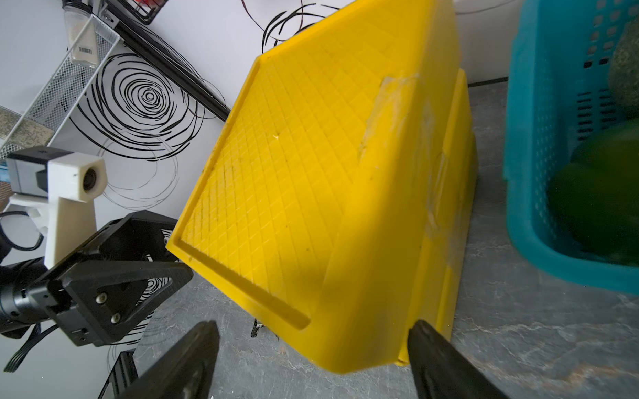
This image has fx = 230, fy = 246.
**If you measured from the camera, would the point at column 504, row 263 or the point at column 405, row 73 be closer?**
The point at column 405, row 73.

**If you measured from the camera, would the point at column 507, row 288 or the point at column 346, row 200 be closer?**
The point at column 346, row 200.

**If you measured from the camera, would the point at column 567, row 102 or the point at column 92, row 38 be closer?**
The point at column 567, row 102.

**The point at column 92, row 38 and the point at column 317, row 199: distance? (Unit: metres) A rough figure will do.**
0.66 m.

